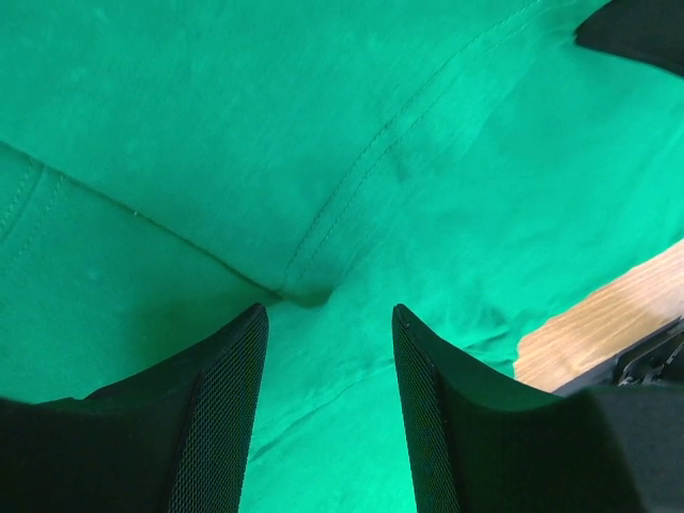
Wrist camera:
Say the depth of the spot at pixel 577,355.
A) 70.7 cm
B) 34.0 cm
B) 34.0 cm
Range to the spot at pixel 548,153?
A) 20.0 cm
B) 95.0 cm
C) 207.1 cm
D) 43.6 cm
A) 20.0 cm
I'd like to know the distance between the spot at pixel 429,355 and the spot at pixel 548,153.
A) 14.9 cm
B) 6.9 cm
A) 14.9 cm
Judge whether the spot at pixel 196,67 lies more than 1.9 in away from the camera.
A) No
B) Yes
B) Yes
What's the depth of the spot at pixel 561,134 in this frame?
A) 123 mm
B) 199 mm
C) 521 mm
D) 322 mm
B) 199 mm
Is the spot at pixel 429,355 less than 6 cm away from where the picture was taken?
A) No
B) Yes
A) No
